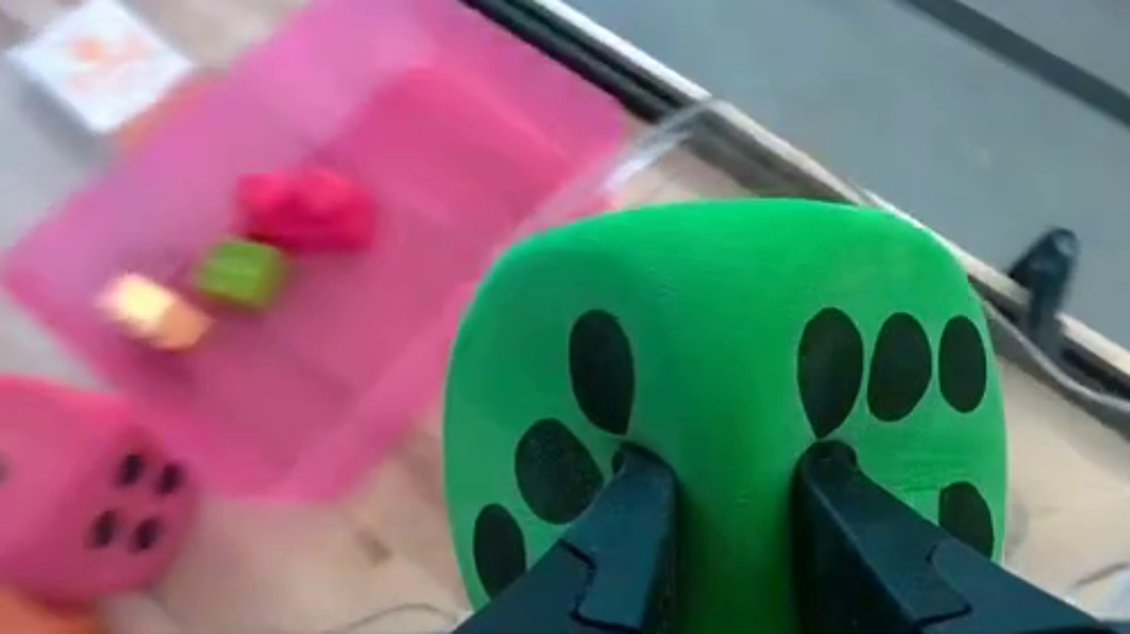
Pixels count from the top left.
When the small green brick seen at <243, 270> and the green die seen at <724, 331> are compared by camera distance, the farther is the small green brick.
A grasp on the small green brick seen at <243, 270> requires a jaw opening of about 40 millimeters.
